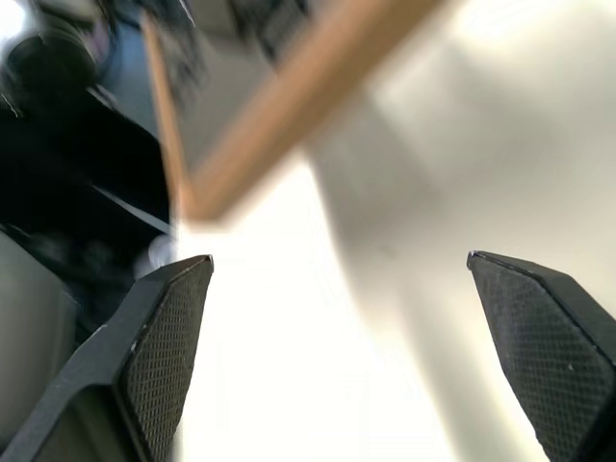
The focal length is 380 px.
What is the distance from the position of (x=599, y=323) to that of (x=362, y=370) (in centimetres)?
13.6

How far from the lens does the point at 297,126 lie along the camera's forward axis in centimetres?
11.1

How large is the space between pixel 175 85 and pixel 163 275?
0.112 meters

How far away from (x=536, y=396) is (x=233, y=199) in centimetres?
10.6

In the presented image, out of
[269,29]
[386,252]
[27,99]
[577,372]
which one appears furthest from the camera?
[27,99]

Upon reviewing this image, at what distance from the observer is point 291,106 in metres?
0.106

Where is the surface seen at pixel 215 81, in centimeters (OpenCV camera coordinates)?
(-3.3, -5.5, 14.0)

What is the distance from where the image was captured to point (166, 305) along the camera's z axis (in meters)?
0.070

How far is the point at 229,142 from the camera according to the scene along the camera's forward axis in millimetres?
123

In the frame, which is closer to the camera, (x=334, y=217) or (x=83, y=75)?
(x=334, y=217)

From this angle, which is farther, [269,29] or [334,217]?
[334,217]

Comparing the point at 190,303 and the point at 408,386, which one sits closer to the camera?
the point at 190,303

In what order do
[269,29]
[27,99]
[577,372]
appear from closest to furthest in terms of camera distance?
[577,372] < [269,29] < [27,99]

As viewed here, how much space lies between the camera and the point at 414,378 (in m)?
0.169

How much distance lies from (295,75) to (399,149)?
120mm

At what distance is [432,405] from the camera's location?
0.525 feet

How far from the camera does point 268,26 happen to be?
127 mm

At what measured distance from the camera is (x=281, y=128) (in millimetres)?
111

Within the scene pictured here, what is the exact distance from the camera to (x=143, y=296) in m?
0.071

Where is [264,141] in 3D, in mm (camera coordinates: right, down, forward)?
(-12, -27, 114)

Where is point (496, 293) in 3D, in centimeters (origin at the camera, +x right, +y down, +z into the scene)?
(4.6, 1.5, 8.9)

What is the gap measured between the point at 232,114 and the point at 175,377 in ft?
0.284
